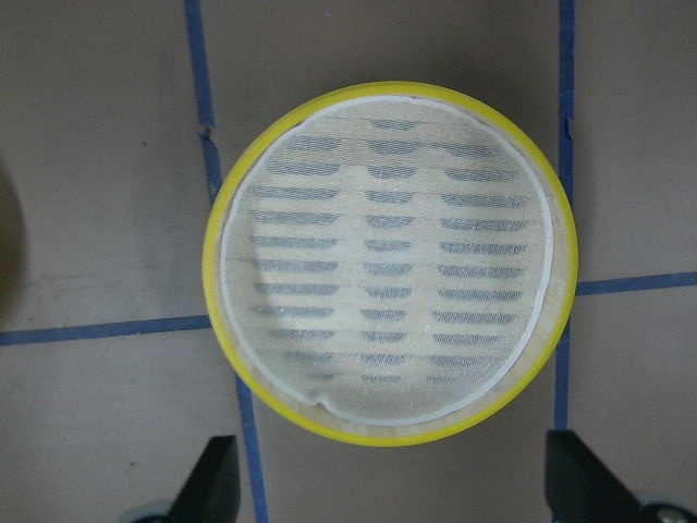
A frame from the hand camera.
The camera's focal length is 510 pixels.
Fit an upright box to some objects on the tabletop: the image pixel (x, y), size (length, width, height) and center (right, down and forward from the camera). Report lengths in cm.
round yellow-rimmed plate: [386, 263]; [21.5, 21.4, 5.8]; [2.5, 0.3, 32.7] cm

